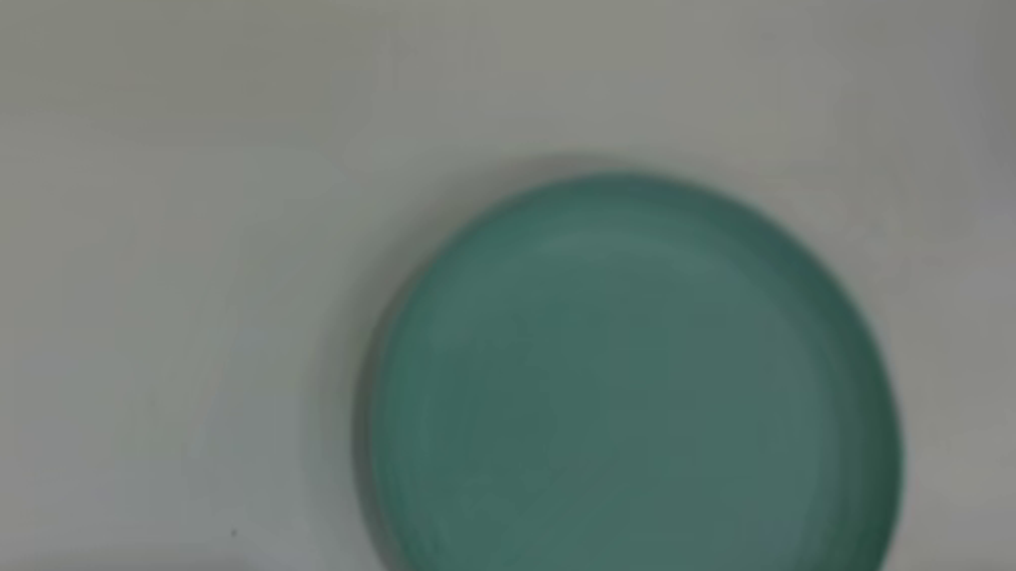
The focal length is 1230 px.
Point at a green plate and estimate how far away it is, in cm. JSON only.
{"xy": [634, 433], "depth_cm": 47.1}
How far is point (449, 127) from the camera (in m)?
0.488
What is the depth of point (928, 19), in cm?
52.7
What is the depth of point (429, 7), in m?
0.496
